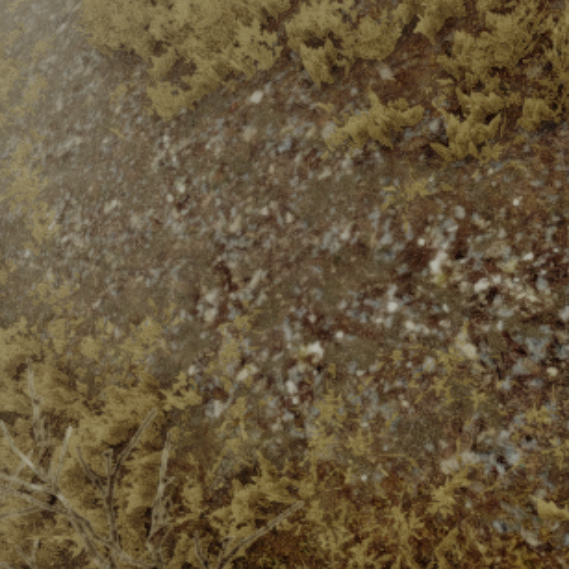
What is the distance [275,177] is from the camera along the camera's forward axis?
5.98 m

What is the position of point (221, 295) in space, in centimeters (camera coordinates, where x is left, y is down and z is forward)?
(64, 10, 580)

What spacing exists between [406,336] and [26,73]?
7718 mm

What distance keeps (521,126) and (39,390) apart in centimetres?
515

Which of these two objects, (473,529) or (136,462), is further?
(136,462)

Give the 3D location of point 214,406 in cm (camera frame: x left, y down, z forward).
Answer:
(67, 110, 543)

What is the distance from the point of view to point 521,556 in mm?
4031

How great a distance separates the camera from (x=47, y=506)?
7.88ft

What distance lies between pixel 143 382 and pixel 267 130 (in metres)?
2.89

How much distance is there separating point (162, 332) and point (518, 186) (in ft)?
11.5

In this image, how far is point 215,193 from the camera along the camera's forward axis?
20.6 ft

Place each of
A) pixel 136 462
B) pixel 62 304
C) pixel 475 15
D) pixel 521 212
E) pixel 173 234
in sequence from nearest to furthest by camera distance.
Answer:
pixel 521 212
pixel 136 462
pixel 475 15
pixel 173 234
pixel 62 304

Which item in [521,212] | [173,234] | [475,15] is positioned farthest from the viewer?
[173,234]

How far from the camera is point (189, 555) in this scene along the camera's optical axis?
4828 mm

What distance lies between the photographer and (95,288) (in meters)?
6.68

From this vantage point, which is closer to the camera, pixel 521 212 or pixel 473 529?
pixel 473 529

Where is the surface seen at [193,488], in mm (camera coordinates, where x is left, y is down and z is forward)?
(794, 1720, 5066)

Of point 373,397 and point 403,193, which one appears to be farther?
point 403,193

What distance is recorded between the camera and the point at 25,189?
312 inches

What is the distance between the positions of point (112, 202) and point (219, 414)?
10.3ft

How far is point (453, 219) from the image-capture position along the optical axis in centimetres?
497

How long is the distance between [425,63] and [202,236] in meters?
2.72

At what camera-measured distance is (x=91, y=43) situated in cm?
785
